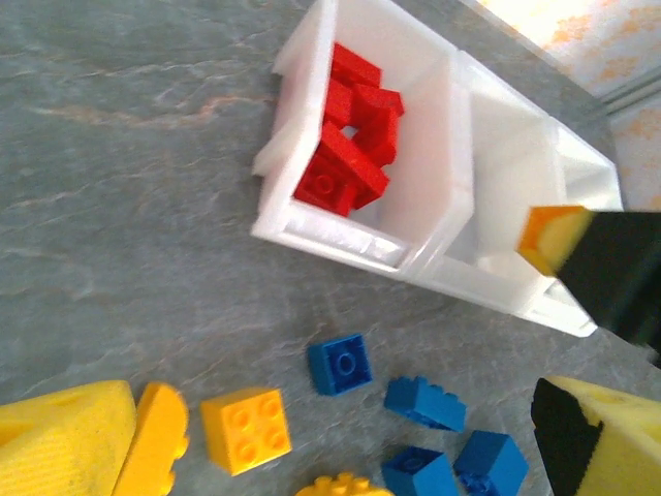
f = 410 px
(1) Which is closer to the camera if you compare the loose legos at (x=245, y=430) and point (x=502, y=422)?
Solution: the loose legos at (x=245, y=430)
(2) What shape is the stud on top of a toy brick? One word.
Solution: Round
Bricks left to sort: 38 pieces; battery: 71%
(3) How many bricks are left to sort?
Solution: There are 38 pieces left to sort.
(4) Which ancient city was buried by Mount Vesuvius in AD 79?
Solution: Pompeii was buried when Mount Vesuvius erupted in AD 79.
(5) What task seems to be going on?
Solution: Toy bricks seem to be getting sorted by colour into white bins.
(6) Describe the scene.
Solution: A white bin with several compartments sits on a grey, marbled surface, with red toy bricks in one compartment. Loose blue and yellow bricks lie in front of it. Yellow and black gripper parts show at the edges of the view.
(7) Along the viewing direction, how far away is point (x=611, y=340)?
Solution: 19.4 inches
